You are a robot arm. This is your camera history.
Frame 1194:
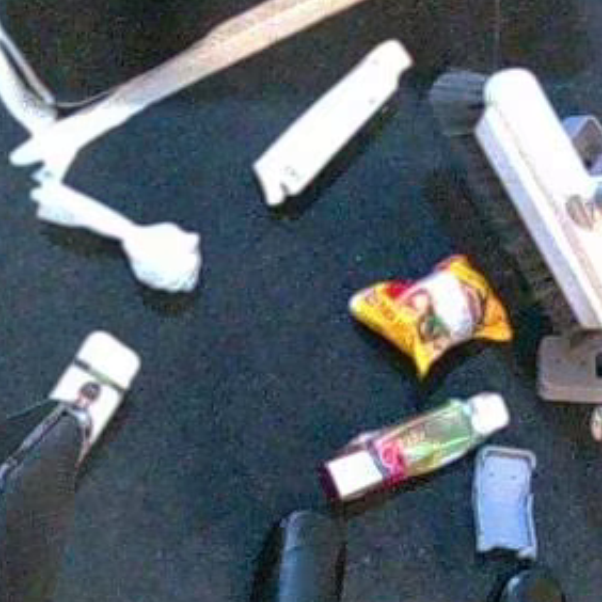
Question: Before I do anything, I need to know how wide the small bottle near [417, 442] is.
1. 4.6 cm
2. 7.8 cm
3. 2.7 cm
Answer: 1.

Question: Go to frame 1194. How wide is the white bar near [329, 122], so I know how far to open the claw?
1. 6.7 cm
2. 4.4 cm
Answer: 2.

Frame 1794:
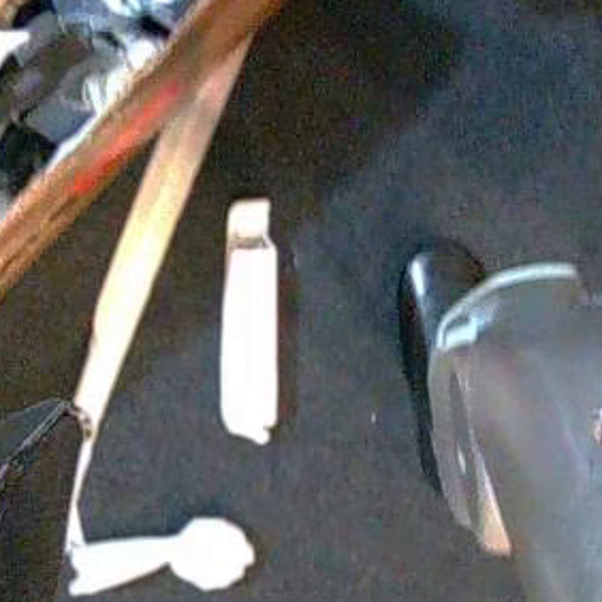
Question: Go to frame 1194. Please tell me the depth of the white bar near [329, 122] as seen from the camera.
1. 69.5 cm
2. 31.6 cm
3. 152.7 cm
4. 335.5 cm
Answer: 1.

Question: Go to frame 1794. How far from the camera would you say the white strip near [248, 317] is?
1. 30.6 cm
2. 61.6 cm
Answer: 2.

